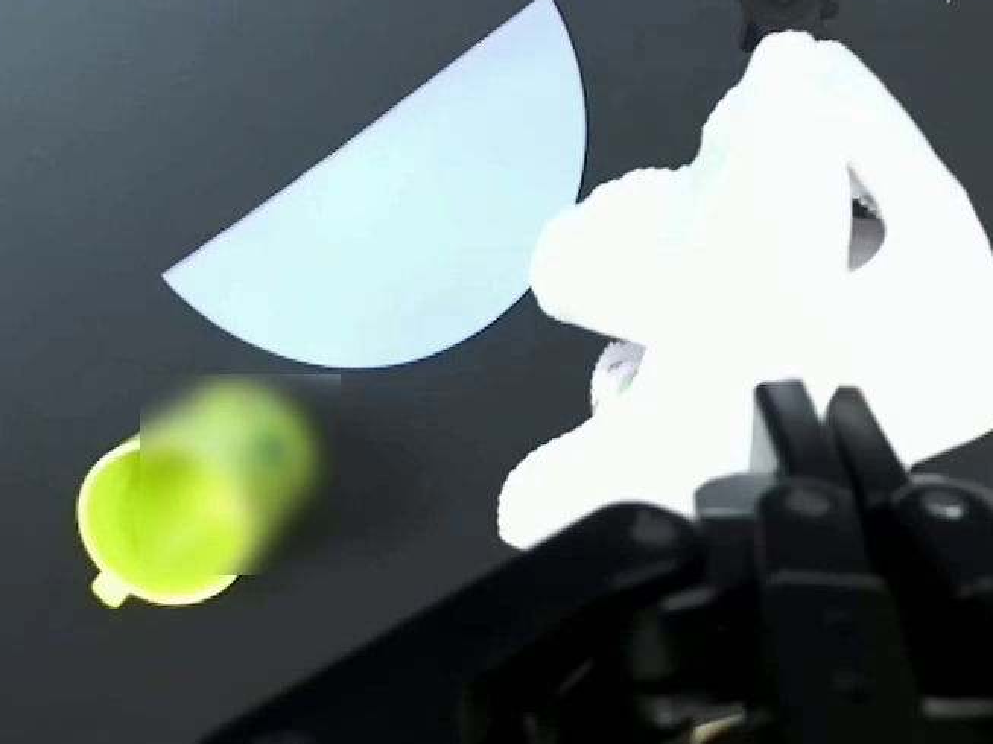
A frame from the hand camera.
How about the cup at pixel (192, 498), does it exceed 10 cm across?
Nope
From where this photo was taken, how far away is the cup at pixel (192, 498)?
583 mm
